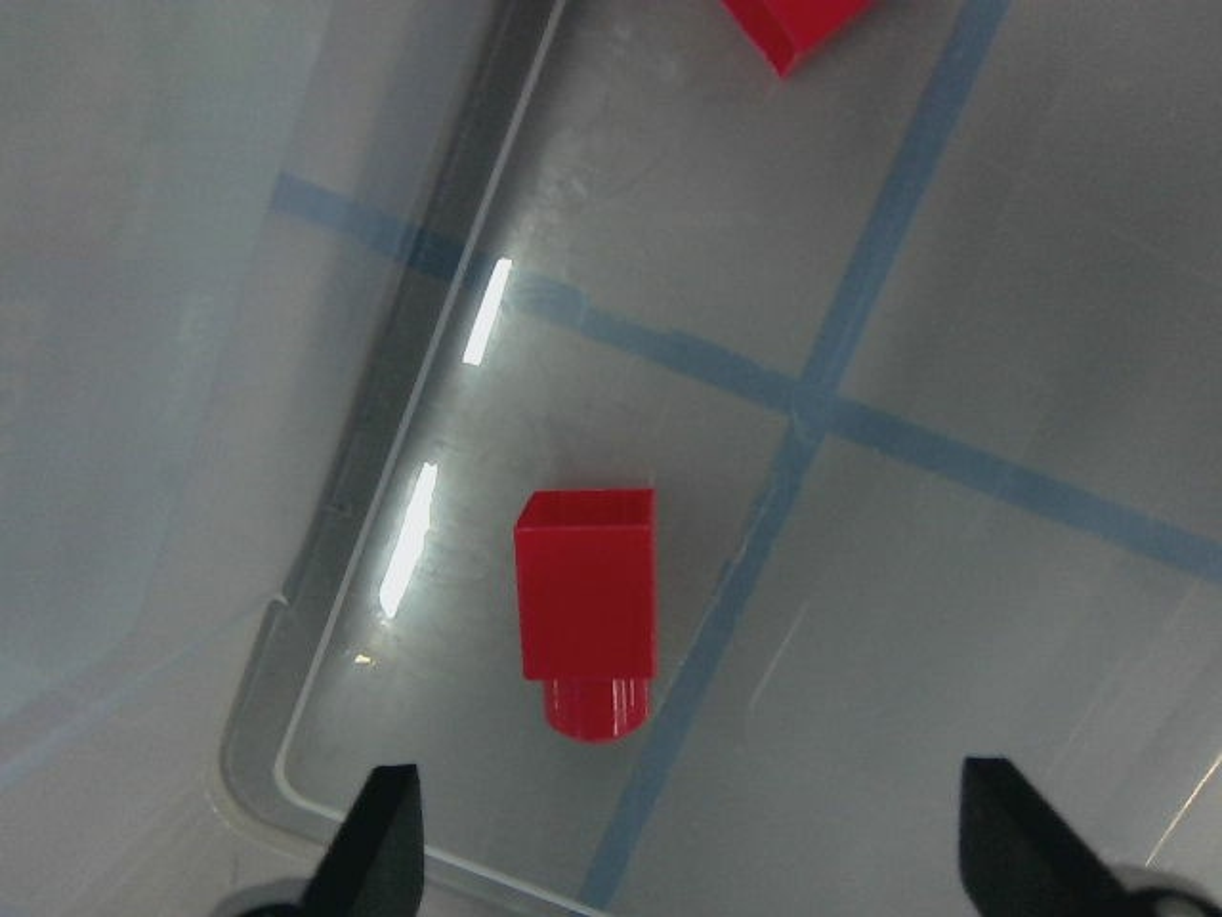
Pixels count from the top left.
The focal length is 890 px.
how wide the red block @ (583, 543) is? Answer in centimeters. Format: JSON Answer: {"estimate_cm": 3.0}
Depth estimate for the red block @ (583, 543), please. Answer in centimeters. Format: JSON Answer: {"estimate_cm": 19.2}
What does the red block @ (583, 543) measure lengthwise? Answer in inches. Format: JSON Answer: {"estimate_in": 2.3}
